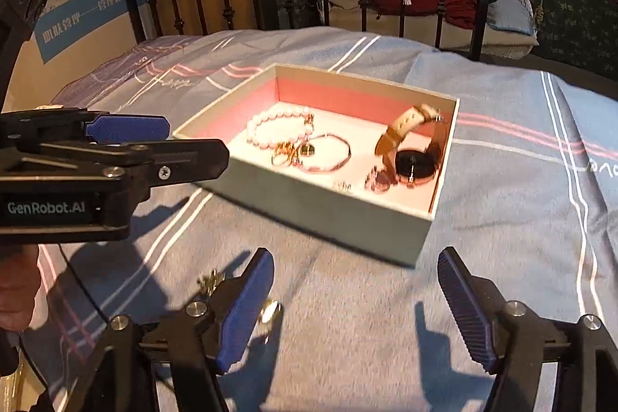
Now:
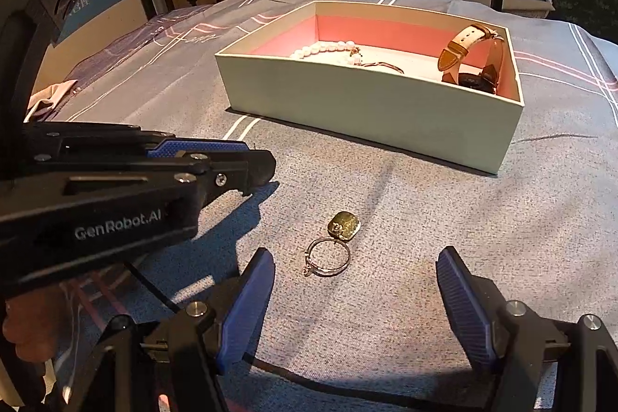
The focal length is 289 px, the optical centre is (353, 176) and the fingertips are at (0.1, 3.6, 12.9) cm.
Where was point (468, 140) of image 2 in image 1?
[385, 240]
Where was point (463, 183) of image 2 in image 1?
[379, 275]
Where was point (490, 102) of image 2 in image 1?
[399, 215]
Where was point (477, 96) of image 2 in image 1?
[387, 212]
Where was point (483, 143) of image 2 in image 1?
[399, 242]
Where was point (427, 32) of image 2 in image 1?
[379, 101]
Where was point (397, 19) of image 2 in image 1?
[352, 87]
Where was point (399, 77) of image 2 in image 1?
[323, 189]
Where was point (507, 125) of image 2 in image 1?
[418, 231]
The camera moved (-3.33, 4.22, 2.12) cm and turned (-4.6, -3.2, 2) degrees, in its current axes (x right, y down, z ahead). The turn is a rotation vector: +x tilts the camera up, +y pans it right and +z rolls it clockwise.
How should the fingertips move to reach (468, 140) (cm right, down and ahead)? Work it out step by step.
In image 1: (385, 240)
Lens distortion: small
With the camera's turn undone = (385, 240) rotated by (4.6, 3.2, -2) degrees = (403, 215)
Parallax in y = 215 - 140 = 75 px
Pixels from centre = 215 - 176 = 39 px
Depth = (focal length × move down - pixels from centre × move ahead) / parallax = (289 × 4.22 - 39 × 2.12) / 75 = (1219.58 - 82.68) / 75 = 1136.9 / 75 = 15.2 cm
Right of the camera ≈ 6.4 cm
Down from the camera ≈ -2.0 cm
From the fingertips = (right, down, depth) - fingertips = (6.4, -2.0, 15.2) - (0.1, 3.6, 12.9) = (6.3, -5.6, 2.3) cm
If I closed now, would that point be between the fingertips? no
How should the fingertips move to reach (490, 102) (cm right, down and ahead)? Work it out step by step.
In image 1: (399, 215)
Lens distortion: too large to triangulate
Depth ≈ 12.4 cm
Right of the camera ≈ 6.6 cm
Down from the camera ≈ -3.5 cm
From the fingertips = (right, down, depth) - fingertips = (6.6, -3.5, 12.4) - (0.1, 3.6, 12.9) = (6.5, -7.1, -0.5) cm
If I closed now, would that point be between the fingertips? no
